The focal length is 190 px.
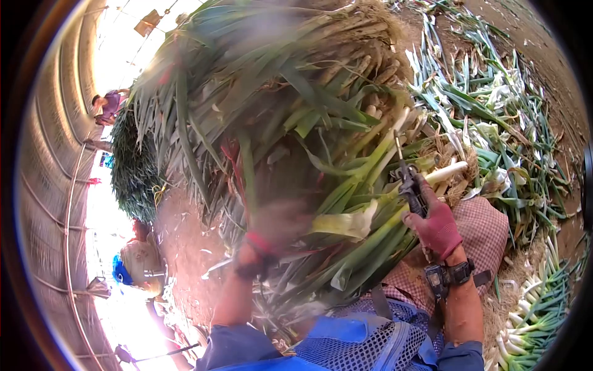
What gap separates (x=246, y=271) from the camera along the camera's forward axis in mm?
306

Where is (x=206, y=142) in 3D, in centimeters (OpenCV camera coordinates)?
(-22.6, -10.1, 36.3)

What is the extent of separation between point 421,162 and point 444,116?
215 mm

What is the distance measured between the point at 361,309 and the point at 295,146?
0.429 meters

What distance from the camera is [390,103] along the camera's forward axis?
502 mm

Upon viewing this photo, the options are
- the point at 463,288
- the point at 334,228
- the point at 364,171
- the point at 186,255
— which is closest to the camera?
the point at 463,288

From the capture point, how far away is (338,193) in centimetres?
47.1

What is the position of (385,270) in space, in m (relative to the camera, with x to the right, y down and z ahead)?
(0.223, 0.240, 0.484)

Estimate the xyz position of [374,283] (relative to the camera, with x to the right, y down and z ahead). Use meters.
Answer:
(0.191, 0.277, 0.479)

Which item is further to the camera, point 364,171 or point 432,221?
point 364,171

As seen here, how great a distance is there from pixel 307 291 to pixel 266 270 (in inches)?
6.42

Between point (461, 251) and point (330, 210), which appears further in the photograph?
point (330, 210)

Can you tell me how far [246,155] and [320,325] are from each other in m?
0.413

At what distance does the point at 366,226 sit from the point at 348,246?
11.8 centimetres

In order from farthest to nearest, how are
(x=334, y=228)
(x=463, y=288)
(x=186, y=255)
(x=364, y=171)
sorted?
(x=186, y=255) > (x=364, y=171) > (x=334, y=228) > (x=463, y=288)

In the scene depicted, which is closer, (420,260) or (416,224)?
(416,224)

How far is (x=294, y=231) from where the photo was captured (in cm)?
34.1

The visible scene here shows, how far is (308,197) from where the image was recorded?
0.498 metres

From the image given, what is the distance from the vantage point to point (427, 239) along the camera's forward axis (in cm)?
26.8

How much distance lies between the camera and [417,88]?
2.265ft

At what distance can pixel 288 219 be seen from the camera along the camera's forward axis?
1.104 feet

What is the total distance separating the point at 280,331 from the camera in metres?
0.882

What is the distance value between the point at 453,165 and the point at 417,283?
31.8cm
